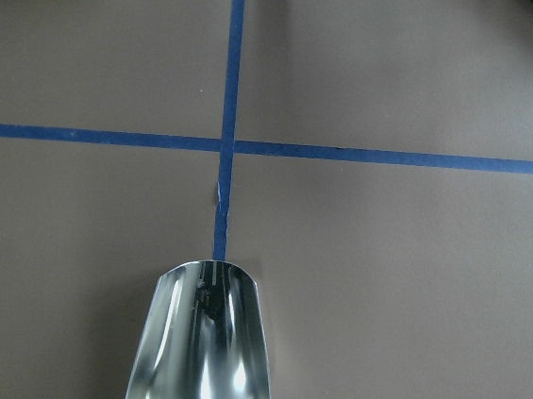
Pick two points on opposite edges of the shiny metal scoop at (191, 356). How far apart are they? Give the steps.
Real size ≈ 9.1 cm
Opposite edges: (136, 356), (266, 356)
Size in the image = 266 - 136 = 130 px
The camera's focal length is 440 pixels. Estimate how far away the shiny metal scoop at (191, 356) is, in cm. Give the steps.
Distance = focal length * real size / size in the image = 440 * 9.1 / 130 = 30.8 cm
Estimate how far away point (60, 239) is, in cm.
33.3
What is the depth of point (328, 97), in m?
0.346
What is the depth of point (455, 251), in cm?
34.6
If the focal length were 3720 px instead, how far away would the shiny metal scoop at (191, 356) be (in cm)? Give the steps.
Distance = focal length * real size / size in the image = 3720 * 9.1 / 130 = 260.4 cm
